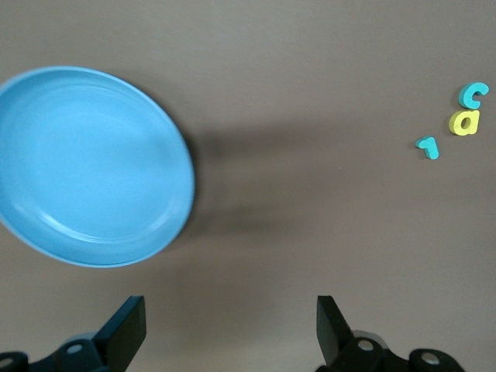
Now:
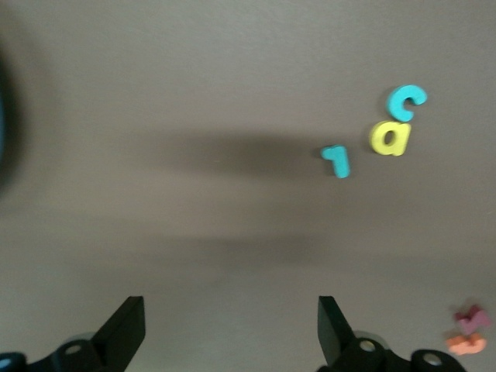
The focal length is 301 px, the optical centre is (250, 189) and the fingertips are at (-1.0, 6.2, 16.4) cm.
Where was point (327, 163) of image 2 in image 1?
[422, 151]
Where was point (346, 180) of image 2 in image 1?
[438, 160]
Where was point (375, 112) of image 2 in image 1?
[451, 107]
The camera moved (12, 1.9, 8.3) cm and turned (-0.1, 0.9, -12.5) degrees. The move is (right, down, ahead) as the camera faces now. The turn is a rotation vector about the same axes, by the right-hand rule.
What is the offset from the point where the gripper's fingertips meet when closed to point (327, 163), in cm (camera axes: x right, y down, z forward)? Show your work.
In image 1: (422, 151)
Lens distortion: small
With the camera's turn undone = (422, 151) rotated by (0.1, -0.9, 12.5) degrees = (420, 188)
Shift in x = 420 - 327 = 93 px
Pixels from centre = 420 - 250 = 170 px
Depth = (focal length * move right - pixels from centre * move ahead) / shift = (301 * 12 - 170 * 8.3) / 93 = (3612 - 1411) / 93 = 2201 / 93 = 23.7 cm
Right of the camera = (x - centre x) * depth / focal length = (327 - 250) * 23.7 / 301 = 6.1 cm
Down from the camera = (y - centre y) * depth / focal length = (163 - 189) * 23.7 / 301 = -2.0 cm
From the fingertips = (right, down, depth) - fingertips = (6.1, -2.0, 23.7) - (-1.0, 6.2, 16.4) = (7.1, -8.2, 7.3) cm
Is that point where the fingertips would close? no
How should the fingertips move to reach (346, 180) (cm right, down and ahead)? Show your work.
In image 1: (438, 160)
Lens distortion: small
With the camera's turn undone = (438, 160) rotated by (0.1, -0.9, 12.5) degrees = (433, 200)
Shift in x = 433 - 346 = 87 px
Pixels from centre = 433 - 250 = 183 px
Depth = (focal length * move right - pixels from centre * move ahead) / shift = (301 * 12 - 183 * 8.3) / 87 = (3612 - 1518.9) / 87 = 2093.1 / 87 = 24.1 cm
Right of the camera = (x - centre x) * depth / focal length = (346 - 250) * 24.1 / 301 = 7.7 cm
Down from the camera = (y - centre y) * depth / focal length = (180 - 189) * 24.1 / 301 = -0.7 cm
From the fingertips = (right, down, depth) - fingertips = (7.7, -0.7, 24.1) - (-1.0, 6.2, 16.4) = (8.7, -6.9, 7.7) cm
Is that point where the fingertips would close? no
